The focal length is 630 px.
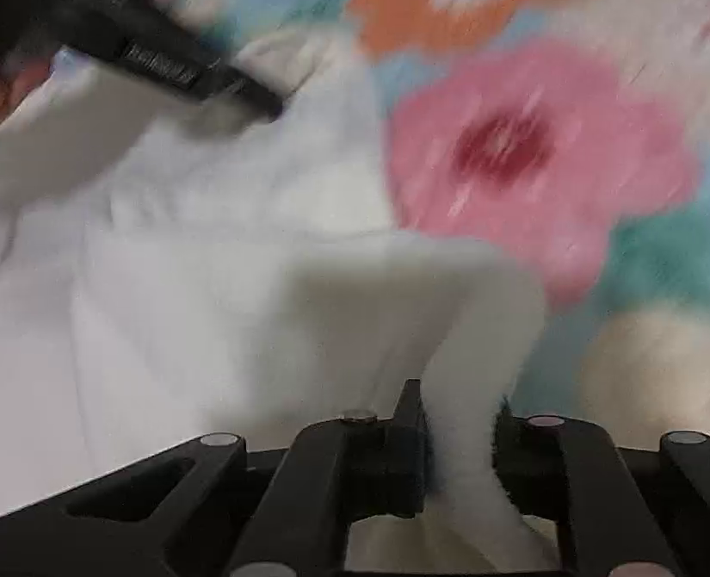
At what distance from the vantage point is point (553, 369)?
19.5 cm

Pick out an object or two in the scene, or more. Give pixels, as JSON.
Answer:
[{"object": "cream garment", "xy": [133, 341]}]

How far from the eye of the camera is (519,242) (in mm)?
232

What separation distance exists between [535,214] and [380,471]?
16.6cm

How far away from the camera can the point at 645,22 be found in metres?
0.297

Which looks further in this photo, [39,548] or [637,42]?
[637,42]

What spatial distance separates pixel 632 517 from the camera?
0.067 metres

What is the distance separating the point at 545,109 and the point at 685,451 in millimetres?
222

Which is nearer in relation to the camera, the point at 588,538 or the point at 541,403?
the point at 588,538

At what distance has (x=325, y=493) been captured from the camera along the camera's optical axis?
0.256 ft

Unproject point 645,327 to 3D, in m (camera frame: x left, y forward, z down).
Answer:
(-0.091, 0.191, 0.013)

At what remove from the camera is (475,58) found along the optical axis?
0.325 m

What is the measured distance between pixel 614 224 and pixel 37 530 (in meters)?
0.210

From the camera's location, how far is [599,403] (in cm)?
18.2

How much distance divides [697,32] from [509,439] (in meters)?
0.277

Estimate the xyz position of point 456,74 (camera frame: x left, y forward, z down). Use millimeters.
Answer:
(-51, 319, -110)

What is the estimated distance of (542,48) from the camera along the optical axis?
310mm

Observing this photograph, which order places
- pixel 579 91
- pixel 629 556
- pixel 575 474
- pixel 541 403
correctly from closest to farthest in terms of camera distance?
pixel 629 556 < pixel 575 474 < pixel 541 403 < pixel 579 91
